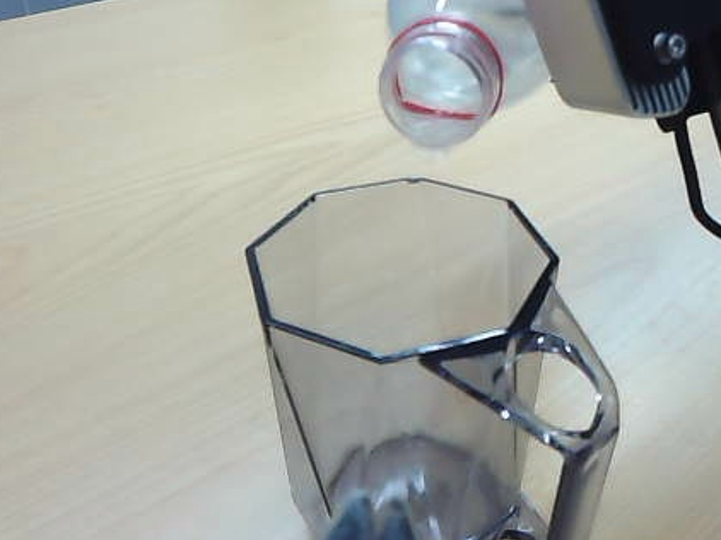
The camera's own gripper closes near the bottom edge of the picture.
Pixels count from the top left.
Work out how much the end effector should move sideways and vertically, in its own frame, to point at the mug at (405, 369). left 0.2 cm, then down 3.4 cm
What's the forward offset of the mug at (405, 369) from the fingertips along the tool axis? roughly 7.0 cm
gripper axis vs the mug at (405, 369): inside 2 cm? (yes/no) no
